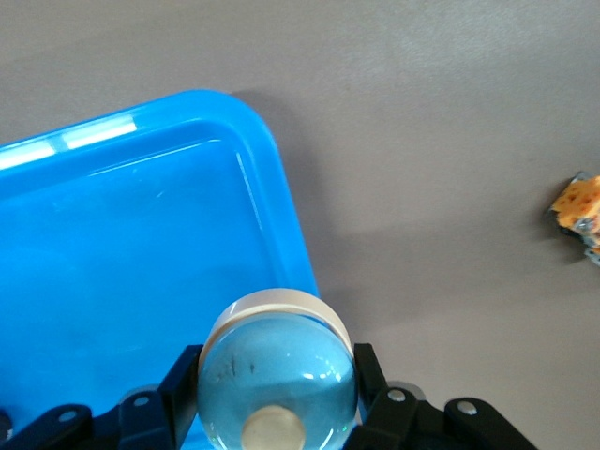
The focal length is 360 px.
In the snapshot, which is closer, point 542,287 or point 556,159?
point 556,159

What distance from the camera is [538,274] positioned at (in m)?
0.222

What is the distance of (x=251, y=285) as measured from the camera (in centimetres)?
22.4

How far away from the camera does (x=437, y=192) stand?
0.682 feet

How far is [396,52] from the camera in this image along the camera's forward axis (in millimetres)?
187

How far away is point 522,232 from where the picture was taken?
0.214 metres

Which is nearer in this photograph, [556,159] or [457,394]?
[556,159]

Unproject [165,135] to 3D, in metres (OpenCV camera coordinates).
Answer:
(-0.067, -0.045, 0.178)

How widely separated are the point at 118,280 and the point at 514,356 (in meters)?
0.261

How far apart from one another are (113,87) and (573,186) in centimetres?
25.7

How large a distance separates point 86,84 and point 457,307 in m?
0.252

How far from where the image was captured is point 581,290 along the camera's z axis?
225mm

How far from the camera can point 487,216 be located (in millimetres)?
212

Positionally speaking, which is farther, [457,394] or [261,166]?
[457,394]

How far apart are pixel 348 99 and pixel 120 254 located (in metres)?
0.161

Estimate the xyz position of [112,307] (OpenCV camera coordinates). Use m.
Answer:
(-0.121, 0.052, 0.230)

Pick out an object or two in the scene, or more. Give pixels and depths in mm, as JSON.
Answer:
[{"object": "blue bell", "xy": [273, 352], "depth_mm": 120}]

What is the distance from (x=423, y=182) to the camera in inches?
8.13
